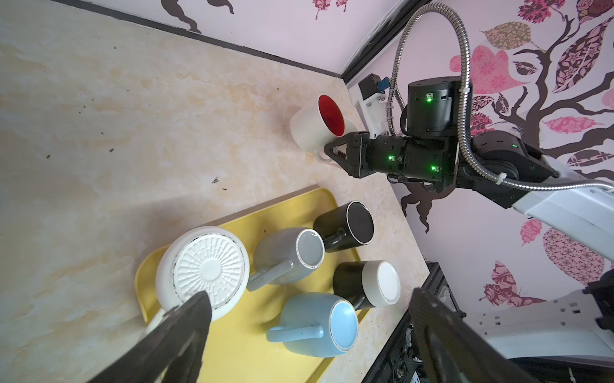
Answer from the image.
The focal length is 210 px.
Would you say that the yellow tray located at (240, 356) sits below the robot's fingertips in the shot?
Yes.

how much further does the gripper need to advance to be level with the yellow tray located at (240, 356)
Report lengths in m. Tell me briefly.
Still 0.098 metres.

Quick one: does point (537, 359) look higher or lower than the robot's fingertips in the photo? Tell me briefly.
In the photo, point (537, 359) appears lower than the robot's fingertips.

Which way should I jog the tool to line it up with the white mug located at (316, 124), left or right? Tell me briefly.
Right, that's it.

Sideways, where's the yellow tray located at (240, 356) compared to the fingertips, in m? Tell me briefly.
Close to 0.095 metres to the left.

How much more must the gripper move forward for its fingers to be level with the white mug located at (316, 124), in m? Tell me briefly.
Looks like 0.320 metres.

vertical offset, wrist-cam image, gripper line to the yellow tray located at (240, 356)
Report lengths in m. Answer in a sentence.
You need 0.242 metres down.

